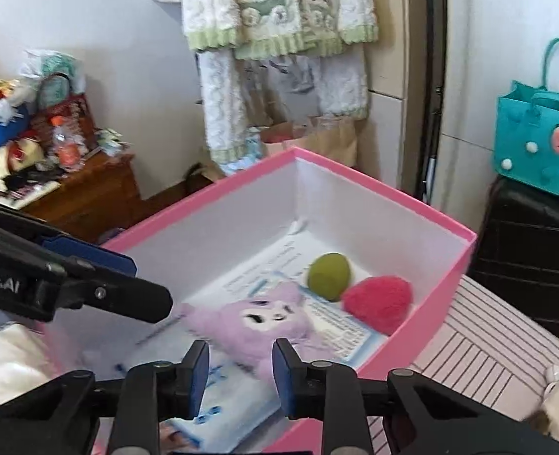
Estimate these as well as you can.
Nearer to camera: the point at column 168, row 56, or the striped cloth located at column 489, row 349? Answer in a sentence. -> Comparing the point at column 168, row 56 and the striped cloth located at column 489, row 349, the smaller distance from the camera belongs to the striped cloth located at column 489, row 349.
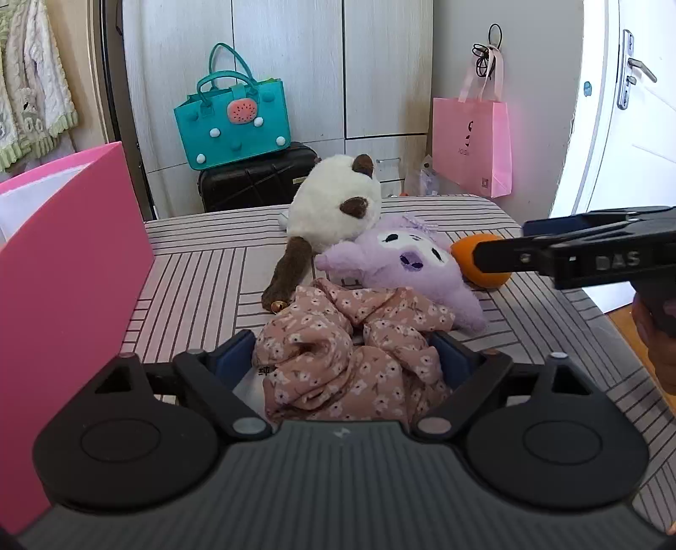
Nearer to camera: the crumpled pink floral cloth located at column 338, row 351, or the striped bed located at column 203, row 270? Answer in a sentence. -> Comparing the crumpled pink floral cloth located at column 338, row 351 and the striped bed located at column 203, row 270, the smaller distance from the camera belongs to the crumpled pink floral cloth.
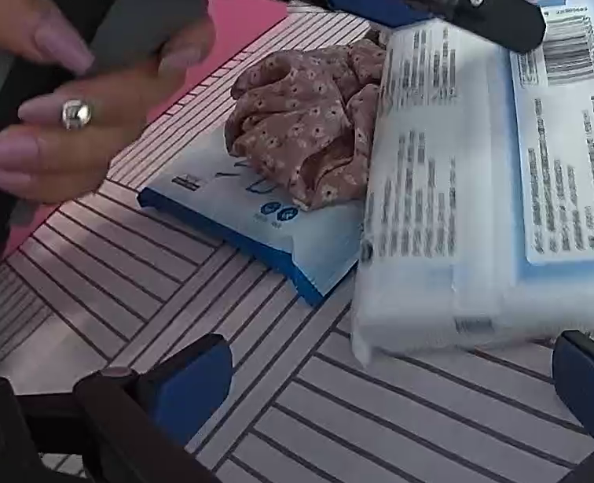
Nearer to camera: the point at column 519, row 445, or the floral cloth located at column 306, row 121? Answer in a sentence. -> Comparing the point at column 519, row 445 and the floral cloth located at column 306, row 121, the smaller distance from the camera belongs to the point at column 519, row 445.
